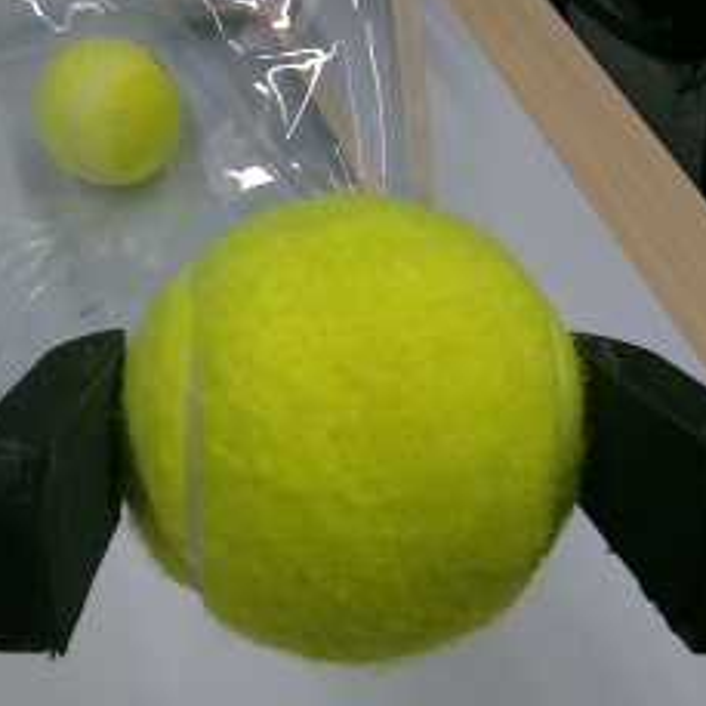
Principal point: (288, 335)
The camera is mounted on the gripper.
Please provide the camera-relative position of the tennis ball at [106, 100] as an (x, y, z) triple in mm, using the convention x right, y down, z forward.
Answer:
(-79, -102, 289)
